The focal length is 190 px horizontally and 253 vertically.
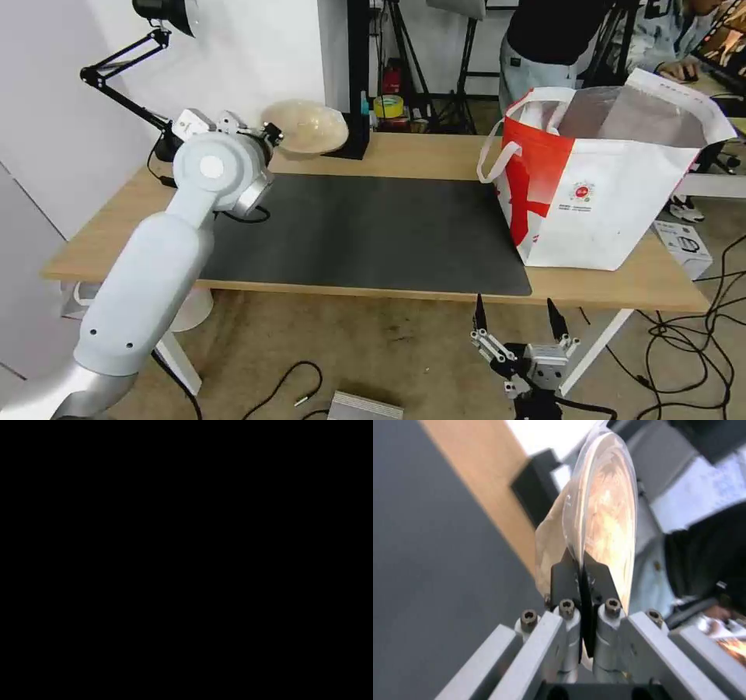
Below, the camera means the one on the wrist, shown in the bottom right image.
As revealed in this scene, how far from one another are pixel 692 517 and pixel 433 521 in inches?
104.32

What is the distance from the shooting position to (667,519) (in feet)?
7.695

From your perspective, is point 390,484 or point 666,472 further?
point 666,472

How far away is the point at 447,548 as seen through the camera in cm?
32.3

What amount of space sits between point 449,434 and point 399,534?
8.55 inches

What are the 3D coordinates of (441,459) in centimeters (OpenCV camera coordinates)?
(-23.0, -15.0, 37.1)

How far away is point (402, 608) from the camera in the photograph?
0.830 feet

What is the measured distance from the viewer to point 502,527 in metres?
0.438

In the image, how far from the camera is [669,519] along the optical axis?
7.662 feet

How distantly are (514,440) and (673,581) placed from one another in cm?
99.6

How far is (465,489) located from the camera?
39.2 cm

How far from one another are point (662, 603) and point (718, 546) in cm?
35.1

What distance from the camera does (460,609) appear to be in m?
0.309

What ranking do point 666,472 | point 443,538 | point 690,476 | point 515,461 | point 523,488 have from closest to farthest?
point 443,538
point 523,488
point 515,461
point 666,472
point 690,476

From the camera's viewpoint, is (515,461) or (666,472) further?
(666,472)

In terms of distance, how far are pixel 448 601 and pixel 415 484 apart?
161 millimetres

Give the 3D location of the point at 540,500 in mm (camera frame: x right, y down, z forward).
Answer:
(-44, -110, 462)

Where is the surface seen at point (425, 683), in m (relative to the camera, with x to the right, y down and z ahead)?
(-0.175, 0.121, 0.247)

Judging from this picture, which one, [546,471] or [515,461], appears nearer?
[546,471]

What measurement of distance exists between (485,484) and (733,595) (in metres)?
1.184

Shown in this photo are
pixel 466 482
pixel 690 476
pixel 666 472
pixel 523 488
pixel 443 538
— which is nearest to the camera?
pixel 443 538

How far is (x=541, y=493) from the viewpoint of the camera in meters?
0.455

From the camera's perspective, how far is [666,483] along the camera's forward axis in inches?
56.24
